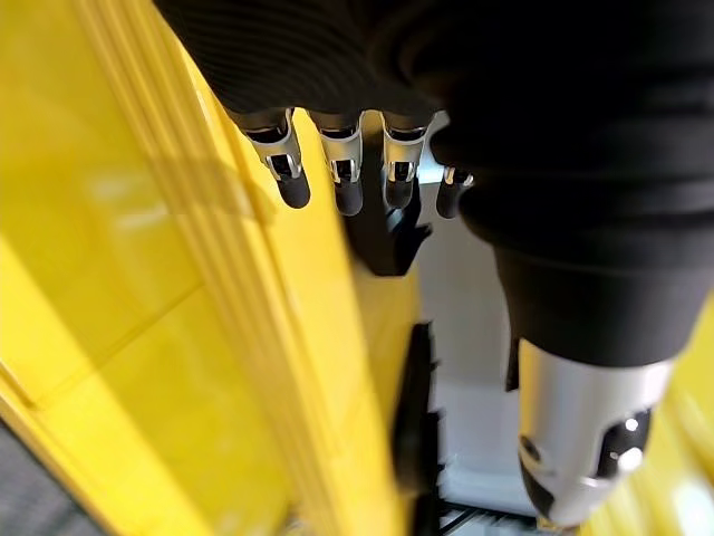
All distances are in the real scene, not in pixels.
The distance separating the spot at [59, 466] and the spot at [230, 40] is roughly 216 millimeters.
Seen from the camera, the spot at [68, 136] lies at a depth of 150 millimeters.
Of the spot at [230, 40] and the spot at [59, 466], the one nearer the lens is the spot at [230, 40].
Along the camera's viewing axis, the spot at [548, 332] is 65 millimeters out.
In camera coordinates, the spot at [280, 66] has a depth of 78 millimeters.
